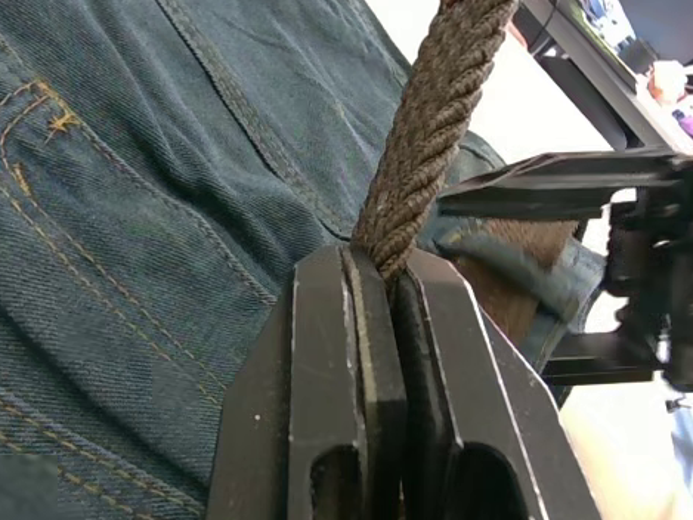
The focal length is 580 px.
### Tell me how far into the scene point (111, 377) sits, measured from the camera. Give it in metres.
I'd estimate 0.141m.

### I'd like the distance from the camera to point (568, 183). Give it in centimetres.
Roughly 18.7cm.

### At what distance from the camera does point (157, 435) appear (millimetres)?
141mm, roughly.

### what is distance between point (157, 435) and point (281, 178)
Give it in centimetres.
They're about 11.0cm apart.

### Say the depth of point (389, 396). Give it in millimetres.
It's roughly 63mm from the lens.

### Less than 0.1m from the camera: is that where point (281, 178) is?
nope

